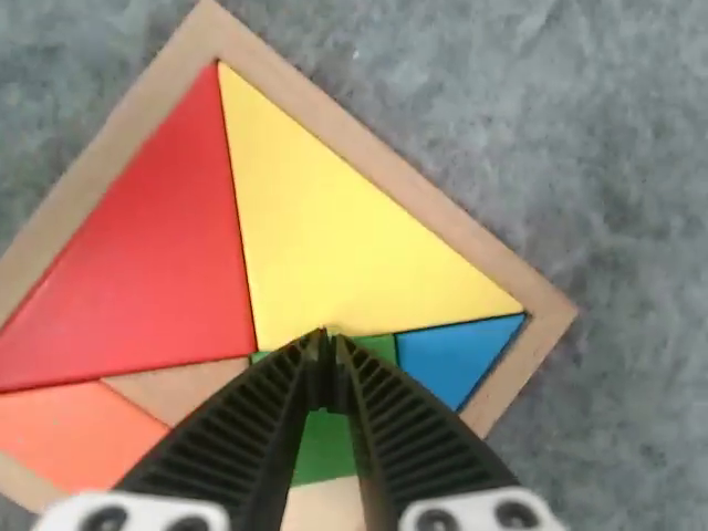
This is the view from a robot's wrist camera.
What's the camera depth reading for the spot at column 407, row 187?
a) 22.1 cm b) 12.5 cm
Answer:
b
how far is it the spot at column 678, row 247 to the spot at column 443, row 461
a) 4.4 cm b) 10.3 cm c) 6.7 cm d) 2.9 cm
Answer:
b
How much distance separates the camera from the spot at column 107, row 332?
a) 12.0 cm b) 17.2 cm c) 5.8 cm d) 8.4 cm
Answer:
a
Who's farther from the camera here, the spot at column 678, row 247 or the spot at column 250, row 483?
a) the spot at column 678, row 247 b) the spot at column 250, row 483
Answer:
a
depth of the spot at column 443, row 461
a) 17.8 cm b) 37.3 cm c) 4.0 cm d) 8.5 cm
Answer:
d
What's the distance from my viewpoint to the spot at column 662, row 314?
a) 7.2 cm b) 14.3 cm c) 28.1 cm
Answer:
b
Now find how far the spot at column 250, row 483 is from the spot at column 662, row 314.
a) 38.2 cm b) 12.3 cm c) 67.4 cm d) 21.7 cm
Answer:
b
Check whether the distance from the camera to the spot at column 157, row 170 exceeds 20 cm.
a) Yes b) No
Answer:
b
